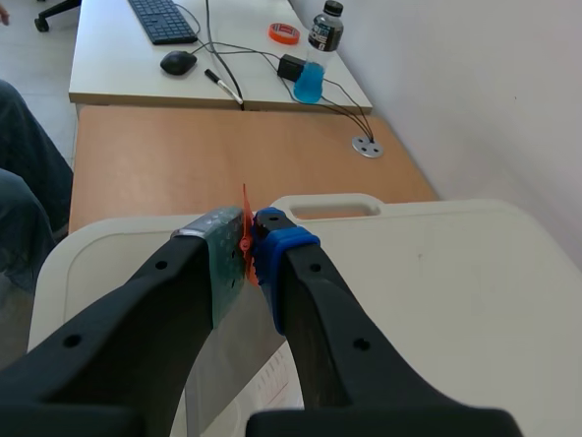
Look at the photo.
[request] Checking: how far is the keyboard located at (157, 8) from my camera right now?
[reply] It's 1013 millimeters away.
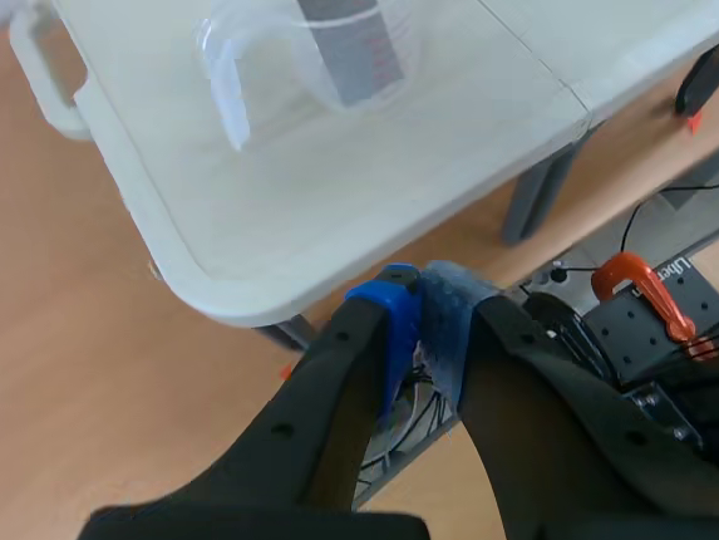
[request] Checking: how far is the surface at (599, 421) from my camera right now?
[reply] It's 68 millimeters away.
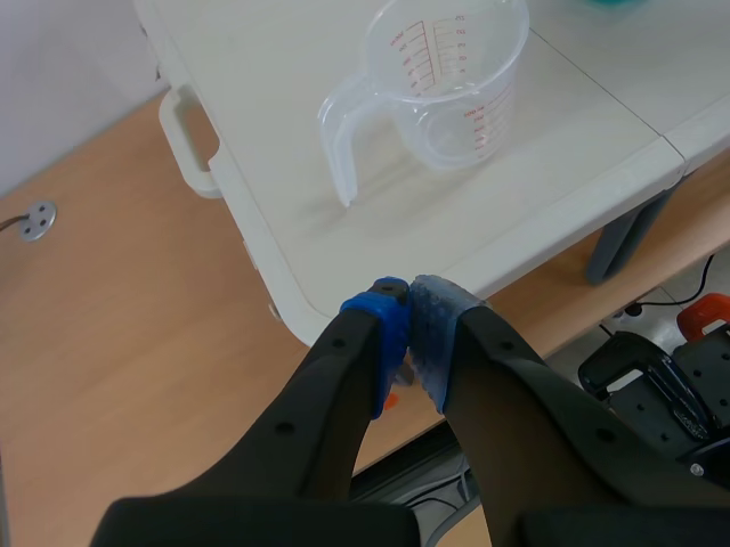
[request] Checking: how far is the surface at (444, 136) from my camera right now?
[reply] It's 275 millimeters away.
